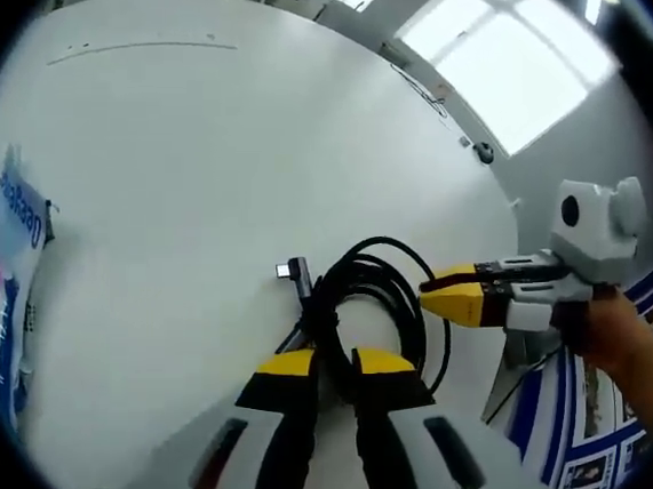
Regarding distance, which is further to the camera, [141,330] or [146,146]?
[146,146]

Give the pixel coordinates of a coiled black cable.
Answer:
(366, 289)

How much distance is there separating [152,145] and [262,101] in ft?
0.42

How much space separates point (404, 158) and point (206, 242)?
0.31 meters

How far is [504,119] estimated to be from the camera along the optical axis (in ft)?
4.69

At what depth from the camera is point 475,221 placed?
0.42m

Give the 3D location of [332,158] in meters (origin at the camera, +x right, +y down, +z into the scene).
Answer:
(0.005, -0.085, 0.227)

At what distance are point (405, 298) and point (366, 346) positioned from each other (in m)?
0.05

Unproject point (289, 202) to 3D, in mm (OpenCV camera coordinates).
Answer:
(-26, -30, 170)

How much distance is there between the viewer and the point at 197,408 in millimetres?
81

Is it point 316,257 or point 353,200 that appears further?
point 353,200

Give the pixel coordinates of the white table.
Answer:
[192,143]

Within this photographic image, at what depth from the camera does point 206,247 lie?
0.12 m

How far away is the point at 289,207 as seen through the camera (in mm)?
168

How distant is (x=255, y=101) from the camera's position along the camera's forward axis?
20.4cm

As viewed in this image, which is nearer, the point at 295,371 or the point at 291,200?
the point at 295,371

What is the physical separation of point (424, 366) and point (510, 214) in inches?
46.21

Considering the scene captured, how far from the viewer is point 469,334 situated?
0.23 metres

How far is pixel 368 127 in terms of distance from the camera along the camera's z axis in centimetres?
31.9
